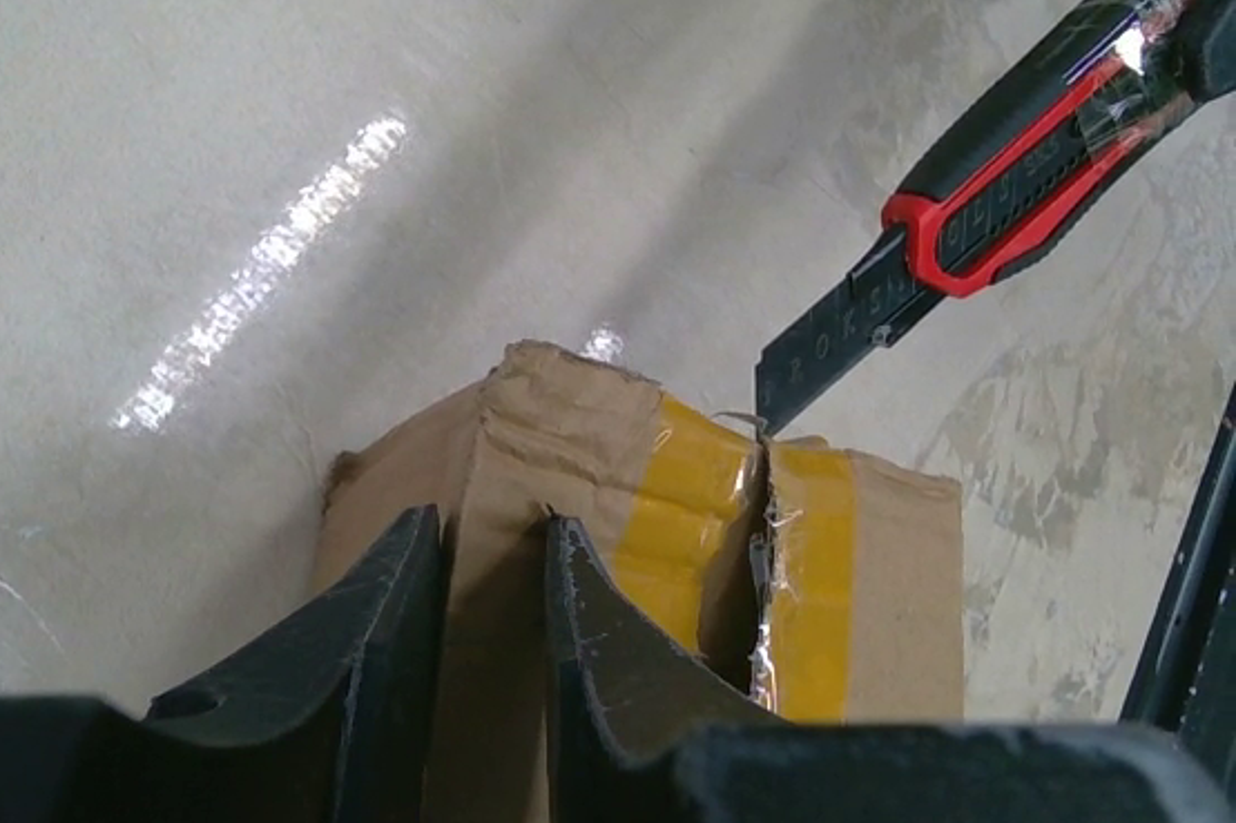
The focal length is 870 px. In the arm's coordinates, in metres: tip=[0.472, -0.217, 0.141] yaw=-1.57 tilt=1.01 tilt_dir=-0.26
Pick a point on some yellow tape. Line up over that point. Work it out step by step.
Yellow tape: at (813, 480)
Spot straight below the gripper: (488, 529)
Error right in the picture ≈ 0.064 m
Error up in the picture ≈ 0.009 m
Picture right, in the arm's axes = (cos(yaw), sin(yaw)) = (cos(-1.57), sin(-1.57)) = (0.001, -1.000)
Picture up, in the arm's axes = (-sin(yaw), cos(yaw)) = (1.000, 0.001)
Move = error right × picture right + error up × picture up = 0.064 × (0.001, -1.000) + 0.009 × (1.000, 0.001) = (0.009, -0.064) m
Goal = tip + move = (0.472, -0.217) + (0.009, -0.064) = (0.481, -0.281) m
Length of the move = √(0.009² + (-0.064)²) = 0.065 m
Lined up before the move (within 0.02 m)? 0.065 ≥ 0.02, so no
